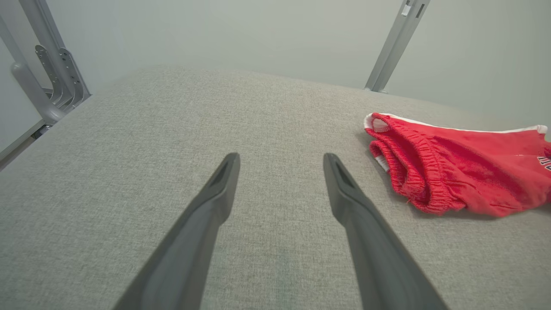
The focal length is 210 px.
What's the camera depth reading for the point at (x=427, y=234) in cm?
Answer:
approximately 18.3 cm
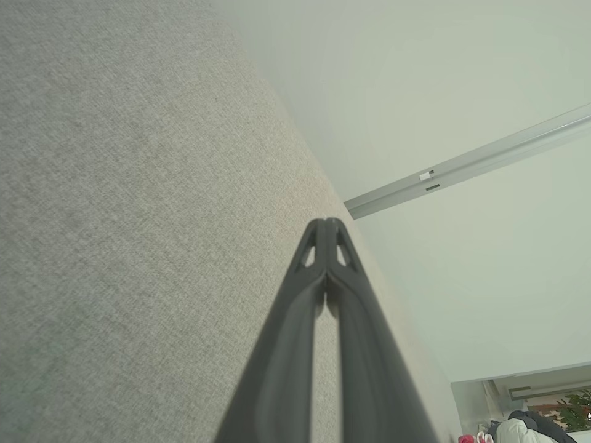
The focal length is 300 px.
What's the camera depth reading for the point at (x=176, y=119) in cm?
Answer:
approximately 22.2 cm
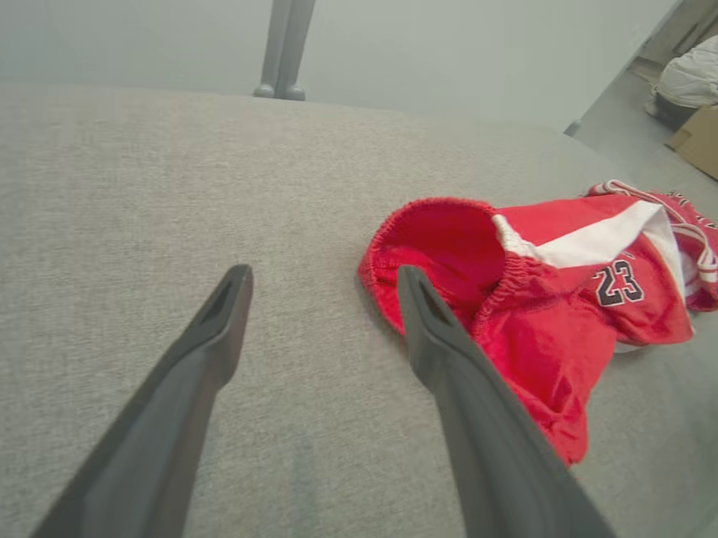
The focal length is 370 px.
What's the camera depth reading for the point at (x=174, y=305) in cm?
Answer:
approximately 19.1 cm
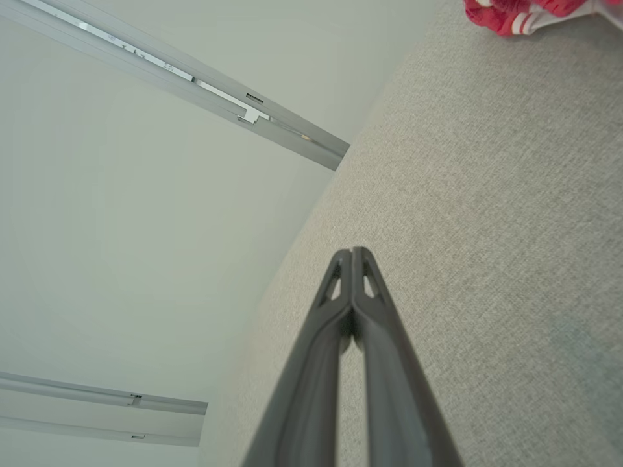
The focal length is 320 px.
What's the camera depth reading for the point at (x=75, y=201) in cm?
Answer:
approximately 73.0 cm
